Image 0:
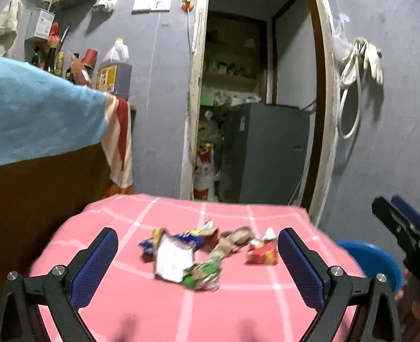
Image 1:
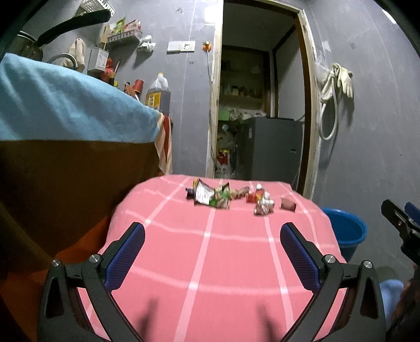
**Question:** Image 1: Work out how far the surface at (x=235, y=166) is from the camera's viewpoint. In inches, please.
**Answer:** 72.8

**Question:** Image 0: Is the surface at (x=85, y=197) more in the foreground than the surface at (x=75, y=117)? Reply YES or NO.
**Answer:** NO

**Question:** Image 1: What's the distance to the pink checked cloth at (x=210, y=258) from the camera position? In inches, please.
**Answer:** 7.9

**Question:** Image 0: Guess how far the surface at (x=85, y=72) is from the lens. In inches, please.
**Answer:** 19.9

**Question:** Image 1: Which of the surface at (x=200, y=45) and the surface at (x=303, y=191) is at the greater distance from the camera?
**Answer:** surface at (x=303, y=191)

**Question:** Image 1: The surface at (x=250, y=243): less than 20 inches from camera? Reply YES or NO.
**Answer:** YES

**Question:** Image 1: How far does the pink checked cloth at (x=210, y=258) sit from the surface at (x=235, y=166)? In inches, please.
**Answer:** 66.5

